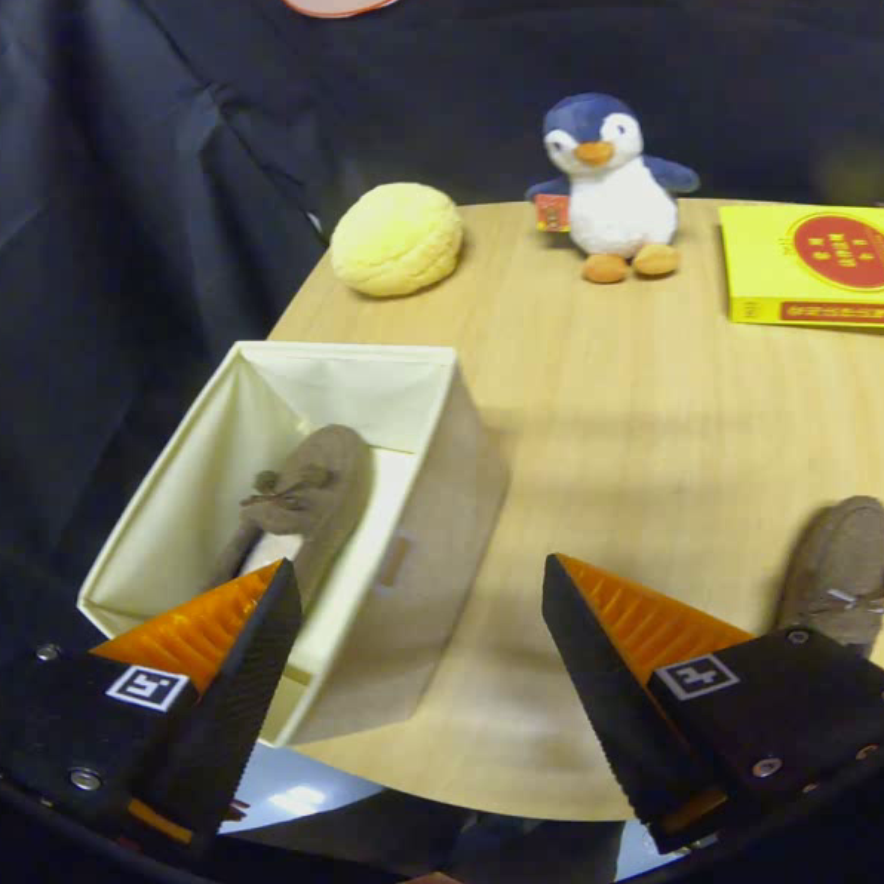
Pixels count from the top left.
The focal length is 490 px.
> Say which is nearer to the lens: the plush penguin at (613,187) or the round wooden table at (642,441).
The round wooden table.
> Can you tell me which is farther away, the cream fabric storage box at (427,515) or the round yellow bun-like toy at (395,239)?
The round yellow bun-like toy.
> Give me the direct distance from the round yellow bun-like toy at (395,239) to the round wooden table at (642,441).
34.7 centimetres.
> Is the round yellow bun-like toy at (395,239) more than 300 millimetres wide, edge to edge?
No.
